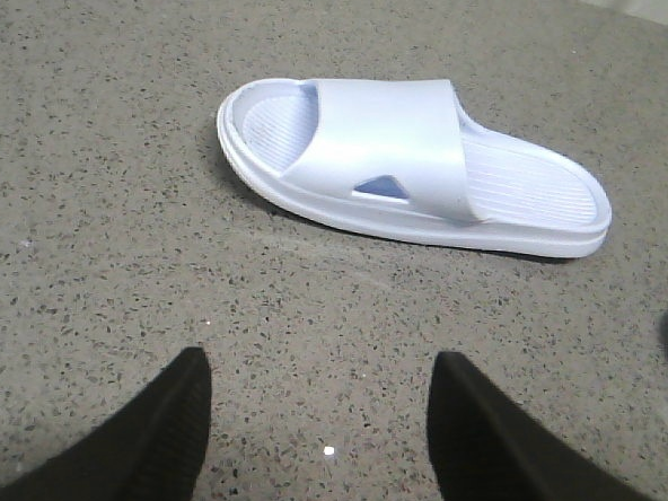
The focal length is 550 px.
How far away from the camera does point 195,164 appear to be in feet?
0.977

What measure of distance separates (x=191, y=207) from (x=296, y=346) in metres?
0.090

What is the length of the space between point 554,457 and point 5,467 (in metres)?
0.190

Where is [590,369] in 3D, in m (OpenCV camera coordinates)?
(0.136, 0.063, 0.303)

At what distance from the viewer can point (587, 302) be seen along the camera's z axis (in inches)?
13.04

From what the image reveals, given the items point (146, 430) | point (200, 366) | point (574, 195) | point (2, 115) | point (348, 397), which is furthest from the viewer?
point (574, 195)

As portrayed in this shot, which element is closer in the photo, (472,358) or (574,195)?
(472,358)

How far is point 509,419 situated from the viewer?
88 millimetres

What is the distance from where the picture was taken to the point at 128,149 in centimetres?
28.9

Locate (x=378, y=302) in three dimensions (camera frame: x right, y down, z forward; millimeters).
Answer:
(23, 27, 284)

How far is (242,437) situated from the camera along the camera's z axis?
0.225 metres

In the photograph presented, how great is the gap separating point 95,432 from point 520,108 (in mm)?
417

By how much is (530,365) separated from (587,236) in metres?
0.087

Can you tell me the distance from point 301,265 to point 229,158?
0.065 m

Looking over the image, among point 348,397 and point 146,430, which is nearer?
point 146,430

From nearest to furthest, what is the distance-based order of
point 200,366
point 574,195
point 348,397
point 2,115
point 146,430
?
point 146,430, point 200,366, point 348,397, point 2,115, point 574,195

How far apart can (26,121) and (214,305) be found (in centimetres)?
13.7

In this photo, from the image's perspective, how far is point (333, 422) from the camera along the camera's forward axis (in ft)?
0.788

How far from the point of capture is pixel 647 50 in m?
0.571

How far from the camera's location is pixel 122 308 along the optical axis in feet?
0.785

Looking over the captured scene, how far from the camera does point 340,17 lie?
0.427m

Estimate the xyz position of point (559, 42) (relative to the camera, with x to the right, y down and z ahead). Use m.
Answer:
(0.209, -0.194, 0.518)

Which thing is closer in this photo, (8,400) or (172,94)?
(8,400)
